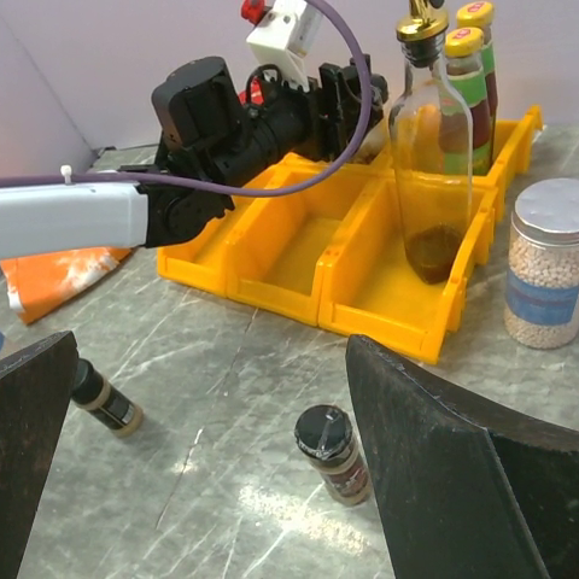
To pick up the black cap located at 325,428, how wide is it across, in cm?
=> The true width of the black cap located at 325,428 is 4.0 centimeters.
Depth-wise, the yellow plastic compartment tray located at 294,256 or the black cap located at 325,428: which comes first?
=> Comparing the yellow plastic compartment tray located at 294,256 with the black cap located at 325,428, the nearer to the camera is the black cap.
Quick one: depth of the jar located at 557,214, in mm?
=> Along the camera's viewing axis, the jar located at 557,214 is 327 millimeters out.
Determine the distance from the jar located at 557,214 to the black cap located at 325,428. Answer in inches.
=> The 3D distance between the jar located at 557,214 and the black cap located at 325,428 comes to 8.7 inches.
